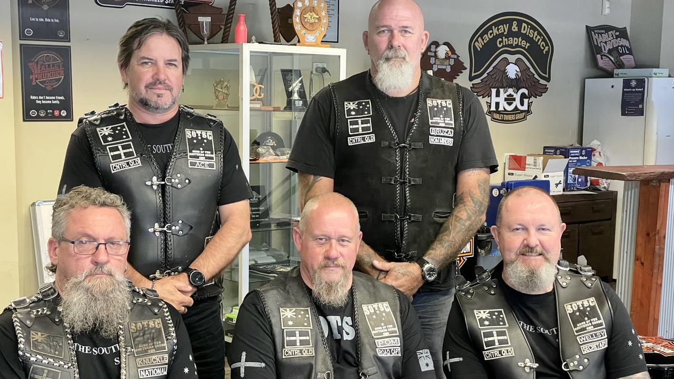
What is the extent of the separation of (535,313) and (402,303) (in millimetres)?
450

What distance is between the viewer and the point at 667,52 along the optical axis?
727 centimetres

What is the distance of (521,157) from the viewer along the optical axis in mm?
6652

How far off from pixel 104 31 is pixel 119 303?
9.24 ft

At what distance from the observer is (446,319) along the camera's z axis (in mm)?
2965

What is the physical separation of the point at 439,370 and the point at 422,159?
103 cm

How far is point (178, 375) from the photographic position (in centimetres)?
221

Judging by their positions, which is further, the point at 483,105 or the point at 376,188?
the point at 483,105

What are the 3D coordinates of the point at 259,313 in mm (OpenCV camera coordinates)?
(-246, 397, 2336)

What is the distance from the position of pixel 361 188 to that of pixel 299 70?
2333mm

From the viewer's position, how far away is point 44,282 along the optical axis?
14.2 ft

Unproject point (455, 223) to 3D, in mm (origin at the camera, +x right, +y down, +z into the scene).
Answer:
(461, 132, 2854)

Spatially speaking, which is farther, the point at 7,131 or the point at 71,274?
the point at 7,131

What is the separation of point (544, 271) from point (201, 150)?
1.30 meters

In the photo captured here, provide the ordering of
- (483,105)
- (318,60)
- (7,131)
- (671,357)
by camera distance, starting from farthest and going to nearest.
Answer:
(483,105)
(318,60)
(7,131)
(671,357)

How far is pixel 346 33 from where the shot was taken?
5.72 meters

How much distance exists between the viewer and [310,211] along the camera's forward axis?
7.88ft

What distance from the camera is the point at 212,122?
2.83m

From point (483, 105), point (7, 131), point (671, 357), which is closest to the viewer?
point (671, 357)

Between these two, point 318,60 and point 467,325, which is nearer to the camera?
point 467,325

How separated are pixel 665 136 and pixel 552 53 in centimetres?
132

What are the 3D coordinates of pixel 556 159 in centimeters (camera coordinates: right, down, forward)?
(194, -27, 648)

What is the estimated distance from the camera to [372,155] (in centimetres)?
285
